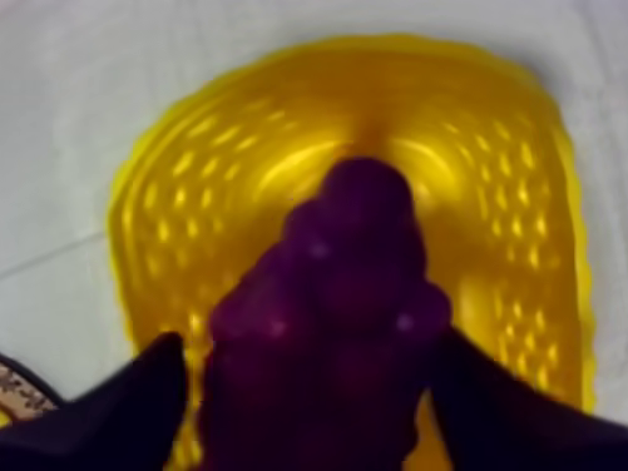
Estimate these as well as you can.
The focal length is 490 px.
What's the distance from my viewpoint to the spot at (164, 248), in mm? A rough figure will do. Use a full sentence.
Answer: The estimated depth of the spot at (164, 248) from the camera is 196 mm.
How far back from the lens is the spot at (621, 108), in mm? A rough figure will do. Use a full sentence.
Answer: The depth of the spot at (621, 108) is 239 mm.
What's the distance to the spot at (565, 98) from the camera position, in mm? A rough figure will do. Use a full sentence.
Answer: The distance between the camera and the spot at (565, 98) comes out to 245 mm.
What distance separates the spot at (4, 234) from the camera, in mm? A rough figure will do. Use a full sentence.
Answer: Measured from the camera, the spot at (4, 234) is 310 mm away.
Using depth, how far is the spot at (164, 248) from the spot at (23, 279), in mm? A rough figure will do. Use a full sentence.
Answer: The spot at (164, 248) and the spot at (23, 279) sit about 191 mm from each other.
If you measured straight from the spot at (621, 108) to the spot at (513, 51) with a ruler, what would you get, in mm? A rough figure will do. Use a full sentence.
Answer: distance from the spot at (621, 108) to the spot at (513, 51) is roughly 74 mm
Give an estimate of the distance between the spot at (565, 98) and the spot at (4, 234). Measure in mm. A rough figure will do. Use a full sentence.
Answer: The distance of the spot at (565, 98) from the spot at (4, 234) is about 388 mm.
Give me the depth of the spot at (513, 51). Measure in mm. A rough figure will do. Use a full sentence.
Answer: Along the camera's viewing axis, the spot at (513, 51) is 249 mm out.
